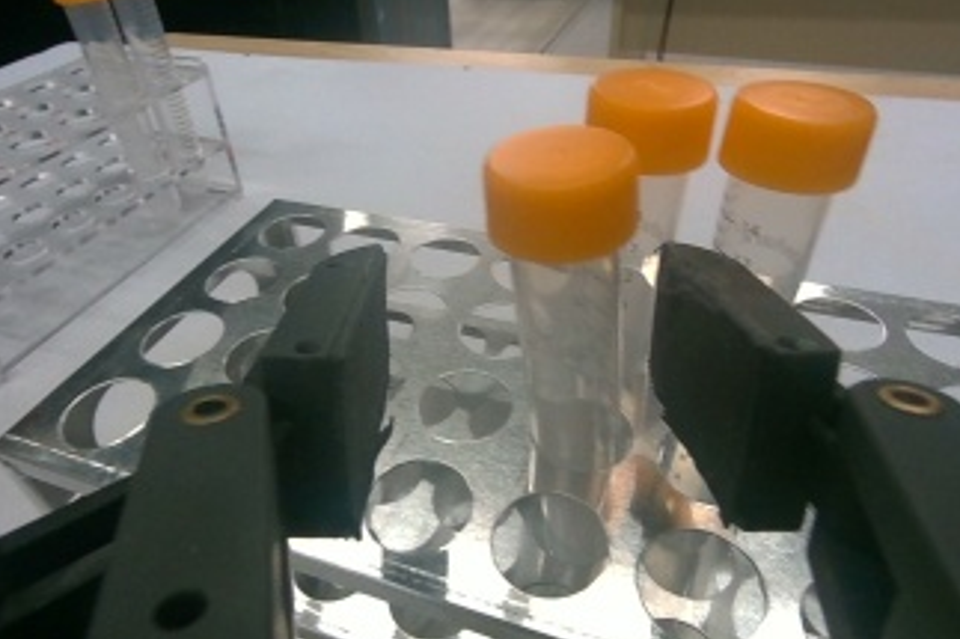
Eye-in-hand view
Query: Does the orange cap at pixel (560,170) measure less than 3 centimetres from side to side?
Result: Yep.
